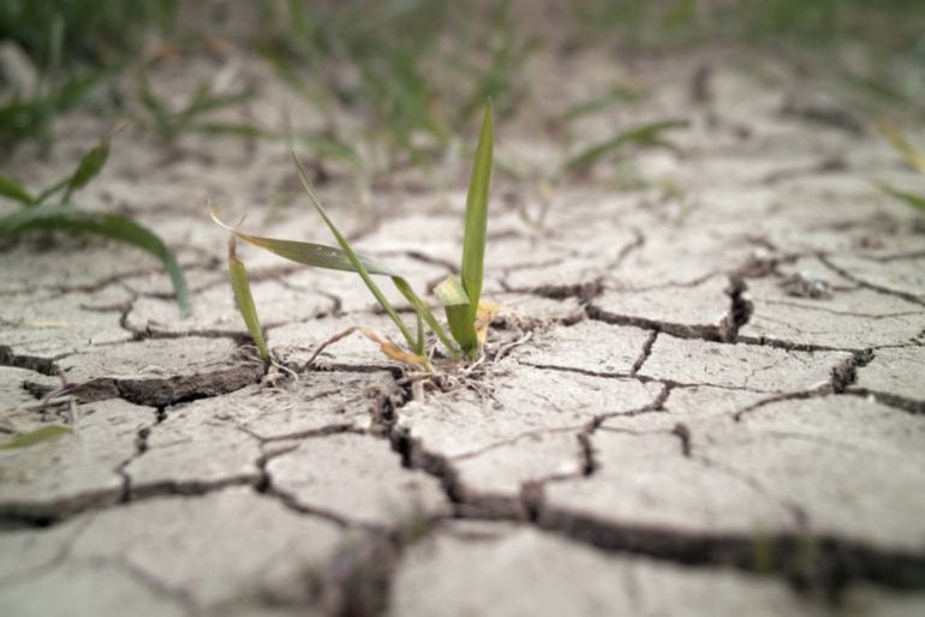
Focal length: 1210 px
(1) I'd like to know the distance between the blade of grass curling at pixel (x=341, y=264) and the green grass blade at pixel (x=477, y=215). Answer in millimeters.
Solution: 45mm
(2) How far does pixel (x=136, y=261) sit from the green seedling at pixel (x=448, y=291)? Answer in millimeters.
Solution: 183mm
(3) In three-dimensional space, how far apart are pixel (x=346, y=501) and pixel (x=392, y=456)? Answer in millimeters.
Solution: 26mm
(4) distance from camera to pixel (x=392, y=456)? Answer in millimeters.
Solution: 340mm
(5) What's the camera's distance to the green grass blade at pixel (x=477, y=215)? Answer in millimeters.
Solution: 375mm
